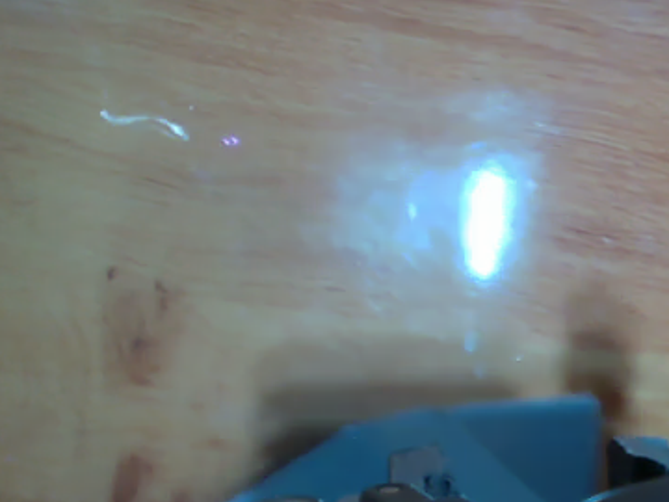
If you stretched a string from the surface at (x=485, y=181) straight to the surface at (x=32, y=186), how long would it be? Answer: 17.4 cm
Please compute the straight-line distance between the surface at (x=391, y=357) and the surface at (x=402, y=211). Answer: 5.7 cm
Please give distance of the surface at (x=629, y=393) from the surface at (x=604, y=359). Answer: 1.5 cm
